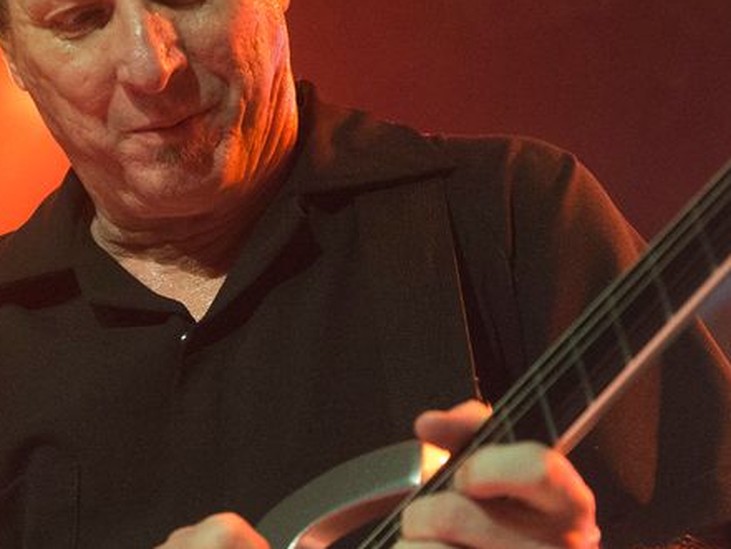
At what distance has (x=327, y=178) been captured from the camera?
1.97 meters

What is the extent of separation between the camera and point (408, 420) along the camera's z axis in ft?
5.81

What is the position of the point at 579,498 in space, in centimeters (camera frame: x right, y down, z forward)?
(15, 16, 122)

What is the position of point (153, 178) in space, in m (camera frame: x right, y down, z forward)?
(-0.24, -0.11, 1.91)

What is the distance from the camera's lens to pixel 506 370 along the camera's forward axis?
187 centimetres

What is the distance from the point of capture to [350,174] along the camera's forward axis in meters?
1.97

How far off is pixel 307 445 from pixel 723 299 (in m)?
2.15

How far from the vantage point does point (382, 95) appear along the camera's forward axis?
3896 mm

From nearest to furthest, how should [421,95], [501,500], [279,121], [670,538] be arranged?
[501,500]
[670,538]
[279,121]
[421,95]

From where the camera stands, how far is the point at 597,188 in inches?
77.2

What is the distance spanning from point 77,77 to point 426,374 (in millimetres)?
536

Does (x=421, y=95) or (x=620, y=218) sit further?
(x=421, y=95)

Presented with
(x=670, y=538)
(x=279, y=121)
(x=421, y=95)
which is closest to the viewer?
(x=670, y=538)

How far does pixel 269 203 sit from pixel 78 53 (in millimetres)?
281

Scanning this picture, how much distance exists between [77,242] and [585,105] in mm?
1977

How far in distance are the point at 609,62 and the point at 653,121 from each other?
0.55ft

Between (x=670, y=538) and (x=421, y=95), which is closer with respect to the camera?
(x=670, y=538)

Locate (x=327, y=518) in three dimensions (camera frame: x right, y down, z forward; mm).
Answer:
(-33, 211, 1457)

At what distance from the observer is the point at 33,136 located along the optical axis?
4.18 metres

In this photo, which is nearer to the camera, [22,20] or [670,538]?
[670,538]

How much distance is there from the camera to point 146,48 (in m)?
1.88

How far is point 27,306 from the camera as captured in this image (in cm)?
202

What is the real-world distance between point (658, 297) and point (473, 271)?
64cm
